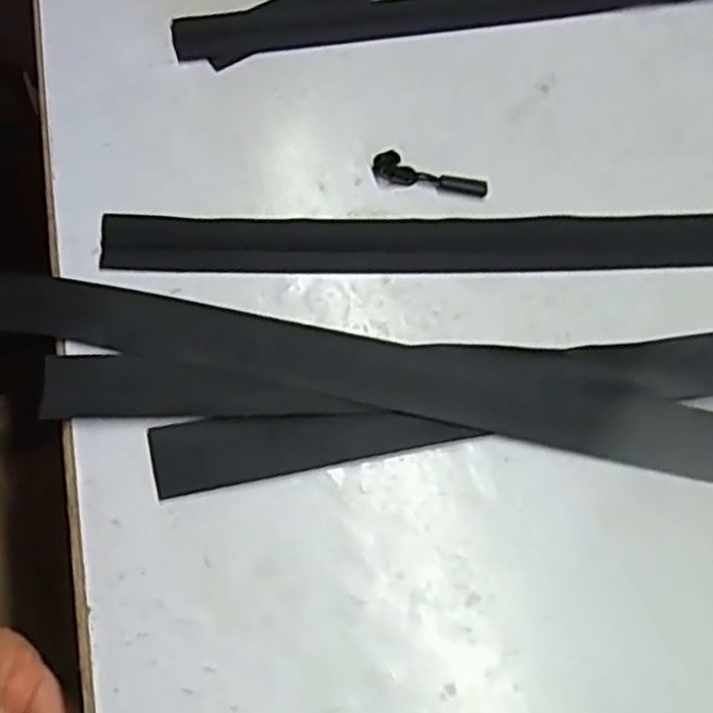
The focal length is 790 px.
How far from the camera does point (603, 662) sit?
1.120 feet

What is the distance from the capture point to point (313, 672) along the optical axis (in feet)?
1.06

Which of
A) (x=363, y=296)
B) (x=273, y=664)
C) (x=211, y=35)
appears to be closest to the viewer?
(x=273, y=664)

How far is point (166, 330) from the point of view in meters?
0.36

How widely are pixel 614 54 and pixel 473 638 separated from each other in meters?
0.33

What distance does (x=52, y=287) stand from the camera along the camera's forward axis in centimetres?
35.5

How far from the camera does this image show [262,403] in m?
0.35

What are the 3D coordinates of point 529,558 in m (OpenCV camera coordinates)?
(0.067, 0.080, 0.351)

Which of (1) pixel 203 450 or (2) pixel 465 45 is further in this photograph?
(2) pixel 465 45

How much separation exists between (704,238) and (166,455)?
28.8cm

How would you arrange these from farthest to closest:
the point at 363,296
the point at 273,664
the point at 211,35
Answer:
the point at 211,35, the point at 363,296, the point at 273,664

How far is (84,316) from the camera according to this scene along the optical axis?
35.2cm

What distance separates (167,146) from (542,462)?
0.795 feet

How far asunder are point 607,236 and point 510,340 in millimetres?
81

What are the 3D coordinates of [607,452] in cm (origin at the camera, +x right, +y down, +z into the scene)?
(10.5, 3.9, 37.3)

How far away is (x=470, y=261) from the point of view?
1.309 feet

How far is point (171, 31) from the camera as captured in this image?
16.35 inches

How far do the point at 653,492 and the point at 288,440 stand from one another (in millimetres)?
156

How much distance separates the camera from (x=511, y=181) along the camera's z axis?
16.48 inches

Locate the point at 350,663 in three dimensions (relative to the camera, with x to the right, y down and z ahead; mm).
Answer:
(-5, 117, 327)

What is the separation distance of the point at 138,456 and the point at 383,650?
0.12 metres

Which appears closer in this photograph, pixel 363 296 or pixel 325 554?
pixel 325 554

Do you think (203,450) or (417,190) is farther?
(417,190)
